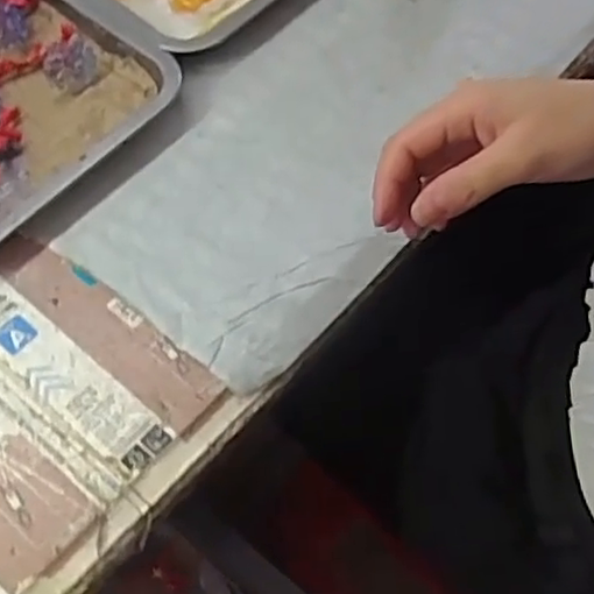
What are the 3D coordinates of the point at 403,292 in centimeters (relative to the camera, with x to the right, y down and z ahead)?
(7.1, -0.1, 53.1)

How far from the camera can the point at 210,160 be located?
1.600 feet

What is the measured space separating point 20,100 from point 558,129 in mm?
347

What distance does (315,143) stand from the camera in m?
0.50

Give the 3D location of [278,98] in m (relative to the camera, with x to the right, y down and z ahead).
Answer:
(-0.014, -0.132, 0.522)

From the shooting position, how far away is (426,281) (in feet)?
1.74

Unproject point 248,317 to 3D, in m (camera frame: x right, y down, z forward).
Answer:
(-0.028, 0.012, 0.428)

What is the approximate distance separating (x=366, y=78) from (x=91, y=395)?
288 millimetres

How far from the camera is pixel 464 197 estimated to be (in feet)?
1.16

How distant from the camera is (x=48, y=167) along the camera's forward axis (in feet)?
1.61

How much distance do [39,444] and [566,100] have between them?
1.007ft

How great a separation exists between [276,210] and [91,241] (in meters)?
0.11

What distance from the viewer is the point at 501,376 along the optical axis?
537 mm

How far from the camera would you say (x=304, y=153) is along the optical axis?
1.624 feet

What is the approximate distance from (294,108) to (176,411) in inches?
8.96

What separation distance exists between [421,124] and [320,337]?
132mm

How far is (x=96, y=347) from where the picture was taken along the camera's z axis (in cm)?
42.1

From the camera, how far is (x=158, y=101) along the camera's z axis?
0.49 meters
